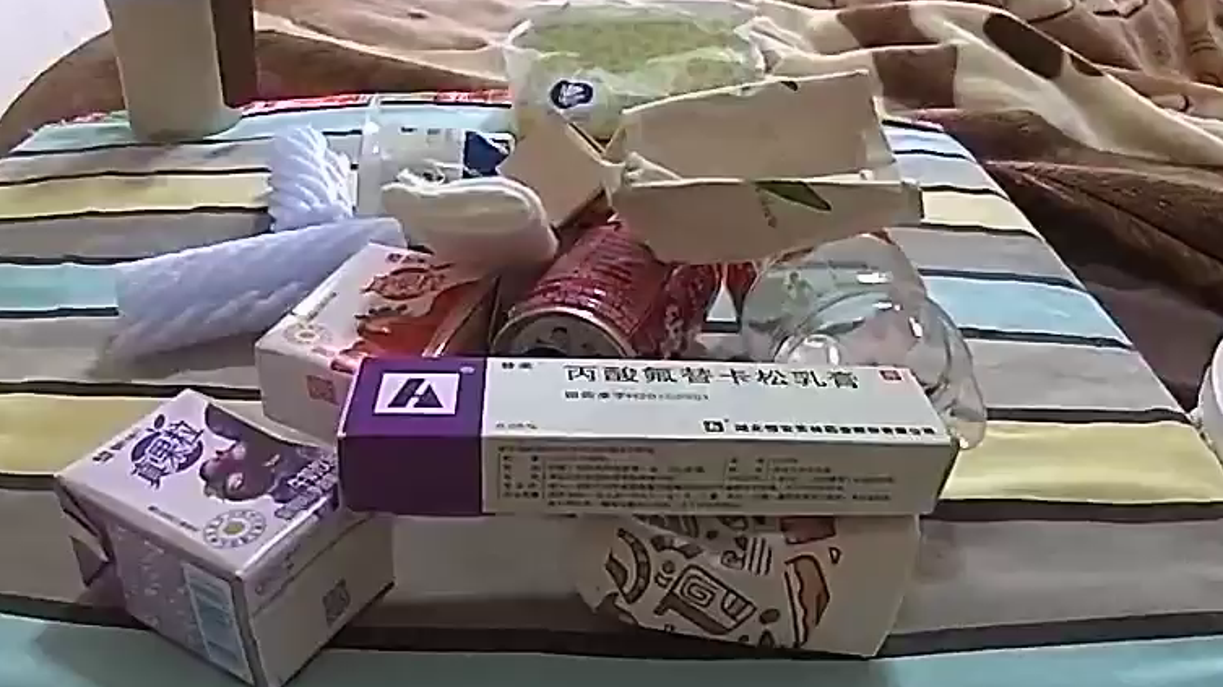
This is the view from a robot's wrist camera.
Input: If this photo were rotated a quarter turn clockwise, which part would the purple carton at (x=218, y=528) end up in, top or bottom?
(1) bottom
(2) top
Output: (2) top
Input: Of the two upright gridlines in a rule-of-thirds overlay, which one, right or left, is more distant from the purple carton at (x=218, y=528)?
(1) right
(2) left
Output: (1) right
